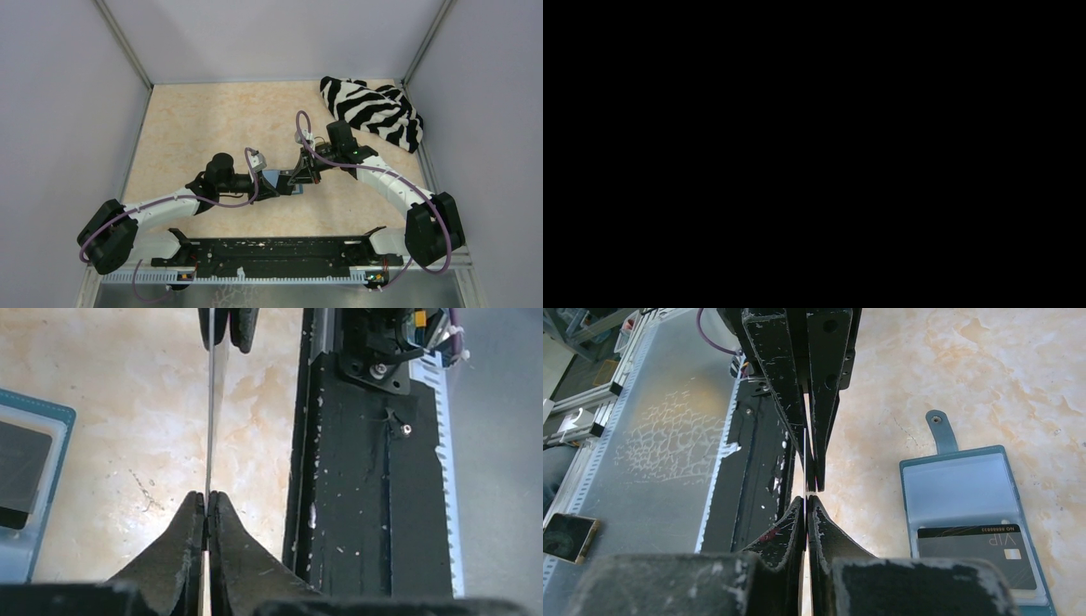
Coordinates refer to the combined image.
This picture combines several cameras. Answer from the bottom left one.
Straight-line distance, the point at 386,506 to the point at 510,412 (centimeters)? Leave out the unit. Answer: 19.9
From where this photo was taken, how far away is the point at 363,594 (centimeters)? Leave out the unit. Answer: 32.2
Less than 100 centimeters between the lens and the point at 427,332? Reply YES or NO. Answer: YES
